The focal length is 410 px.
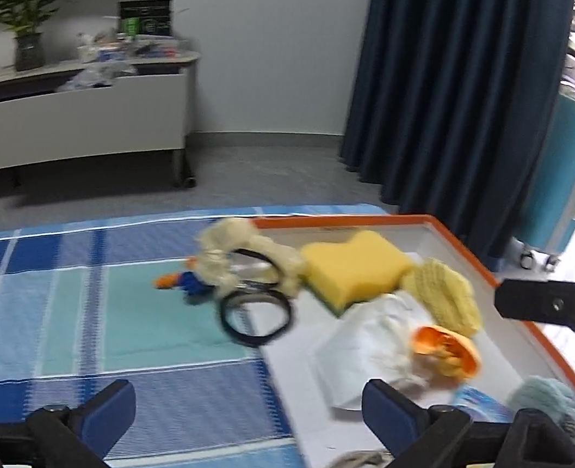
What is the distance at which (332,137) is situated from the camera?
1855 millimetres

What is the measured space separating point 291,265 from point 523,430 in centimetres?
27.2

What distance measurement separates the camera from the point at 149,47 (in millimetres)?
1178

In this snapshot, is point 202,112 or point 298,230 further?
point 202,112

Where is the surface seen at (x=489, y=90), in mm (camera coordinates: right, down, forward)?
(561, -411, 981)

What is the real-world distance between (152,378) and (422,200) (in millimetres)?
1216

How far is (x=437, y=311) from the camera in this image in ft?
1.041

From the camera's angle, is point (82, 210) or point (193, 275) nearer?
point (193, 275)

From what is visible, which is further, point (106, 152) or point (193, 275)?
point (106, 152)

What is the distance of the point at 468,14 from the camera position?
3.260ft

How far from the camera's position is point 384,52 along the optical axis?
56.24 inches

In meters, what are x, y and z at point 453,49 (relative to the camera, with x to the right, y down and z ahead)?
(0.504, -0.566, 1.066)

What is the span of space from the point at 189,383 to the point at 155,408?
32mm

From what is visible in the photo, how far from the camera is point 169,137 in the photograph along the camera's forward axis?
1.142 metres

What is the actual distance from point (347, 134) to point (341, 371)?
1.531 meters

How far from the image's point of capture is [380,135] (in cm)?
149.0

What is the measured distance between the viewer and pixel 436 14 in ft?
3.648

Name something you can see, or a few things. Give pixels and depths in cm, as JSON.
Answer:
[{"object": "fluffy teal ball", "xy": [559, 408], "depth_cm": 22.3}, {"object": "yellow sponge", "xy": [352, 269], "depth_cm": 35.0}, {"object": "orange cloth", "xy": [447, 351], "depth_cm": 25.8}, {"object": "cream scrunchie", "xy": [230, 259], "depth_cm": 33.4}, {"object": "striped yellow cloth", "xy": [447, 291], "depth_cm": 31.6}, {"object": "orange-rimmed tray", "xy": [545, 340], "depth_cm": 29.1}]
